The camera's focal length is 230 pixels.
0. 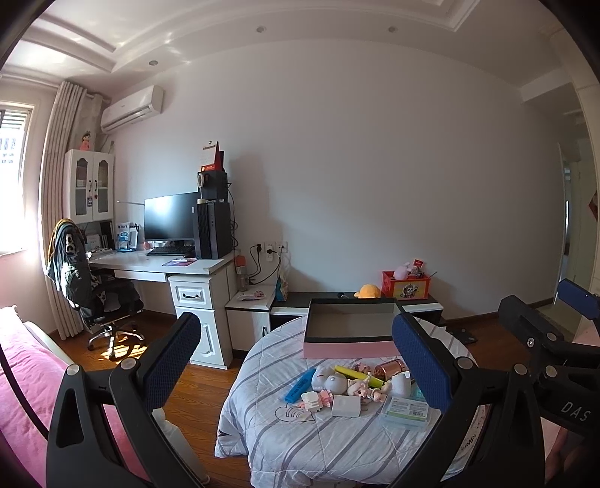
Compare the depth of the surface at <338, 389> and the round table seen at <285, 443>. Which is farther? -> surface at <338, 389>
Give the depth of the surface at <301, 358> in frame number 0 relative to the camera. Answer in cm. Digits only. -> 50
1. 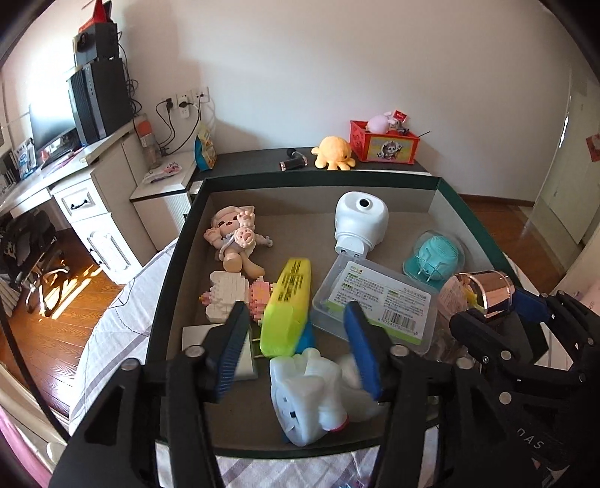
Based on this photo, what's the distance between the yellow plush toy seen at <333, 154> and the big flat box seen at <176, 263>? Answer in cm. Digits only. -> 93
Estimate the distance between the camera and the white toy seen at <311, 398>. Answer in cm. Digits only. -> 8
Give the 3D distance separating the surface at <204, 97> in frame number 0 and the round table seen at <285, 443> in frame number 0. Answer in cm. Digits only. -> 225
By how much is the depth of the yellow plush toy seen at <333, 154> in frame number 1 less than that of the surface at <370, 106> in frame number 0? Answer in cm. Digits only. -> 58
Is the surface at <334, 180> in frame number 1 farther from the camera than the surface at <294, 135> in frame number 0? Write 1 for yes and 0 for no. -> 0
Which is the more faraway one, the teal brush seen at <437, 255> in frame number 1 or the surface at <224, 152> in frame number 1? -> surface at <224, 152> in frame number 1
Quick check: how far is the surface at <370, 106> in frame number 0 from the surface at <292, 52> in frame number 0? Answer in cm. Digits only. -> 86
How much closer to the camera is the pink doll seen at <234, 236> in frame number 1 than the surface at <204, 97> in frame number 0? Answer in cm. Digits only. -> 144
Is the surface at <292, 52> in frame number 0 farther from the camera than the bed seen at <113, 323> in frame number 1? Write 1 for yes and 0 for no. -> 1
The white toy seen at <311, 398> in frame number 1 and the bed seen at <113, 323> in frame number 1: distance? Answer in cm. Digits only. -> 20
